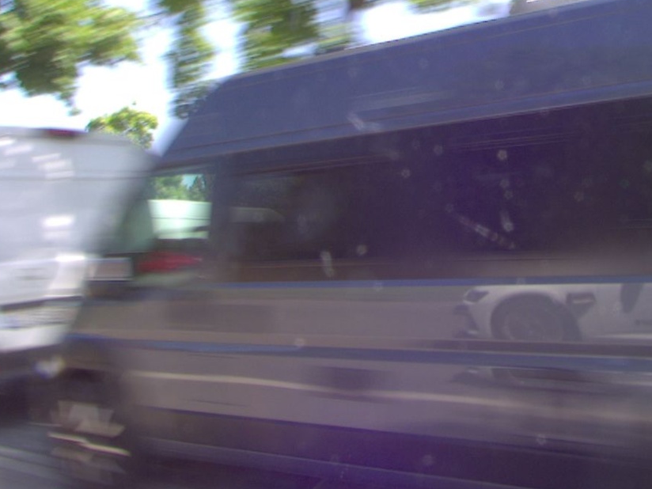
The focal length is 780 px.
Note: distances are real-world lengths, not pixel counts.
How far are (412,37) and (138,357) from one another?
246 centimetres

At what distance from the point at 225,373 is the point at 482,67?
211 centimetres

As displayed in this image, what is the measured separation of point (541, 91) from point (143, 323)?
2.75 metres

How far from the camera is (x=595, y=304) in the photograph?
296 cm

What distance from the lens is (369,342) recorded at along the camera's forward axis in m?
3.66

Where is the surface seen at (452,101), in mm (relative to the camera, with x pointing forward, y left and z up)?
(3421, -567, 612)

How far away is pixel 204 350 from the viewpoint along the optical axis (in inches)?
172

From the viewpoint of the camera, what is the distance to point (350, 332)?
3714 mm

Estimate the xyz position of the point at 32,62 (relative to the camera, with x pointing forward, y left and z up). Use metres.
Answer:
(13.33, 4.62, 2.80)

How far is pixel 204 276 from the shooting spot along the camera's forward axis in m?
4.37

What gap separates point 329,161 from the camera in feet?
12.4

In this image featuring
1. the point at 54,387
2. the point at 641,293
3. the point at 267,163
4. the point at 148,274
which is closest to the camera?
the point at 641,293

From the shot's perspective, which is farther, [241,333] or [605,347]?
[241,333]

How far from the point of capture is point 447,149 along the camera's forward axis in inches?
132

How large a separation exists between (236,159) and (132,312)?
119 cm

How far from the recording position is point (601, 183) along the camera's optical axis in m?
2.92

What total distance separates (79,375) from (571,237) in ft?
12.4

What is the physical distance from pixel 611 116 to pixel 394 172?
3.40ft

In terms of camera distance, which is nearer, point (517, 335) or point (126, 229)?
point (517, 335)

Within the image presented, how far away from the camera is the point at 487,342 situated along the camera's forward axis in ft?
10.8

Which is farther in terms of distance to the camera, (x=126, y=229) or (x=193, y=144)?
(x=126, y=229)

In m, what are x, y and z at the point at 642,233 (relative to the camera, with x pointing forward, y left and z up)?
(2.85, -1.21, 0.04)

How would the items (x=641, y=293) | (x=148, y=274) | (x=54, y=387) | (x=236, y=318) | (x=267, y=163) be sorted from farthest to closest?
(x=54, y=387) > (x=148, y=274) > (x=236, y=318) > (x=267, y=163) > (x=641, y=293)
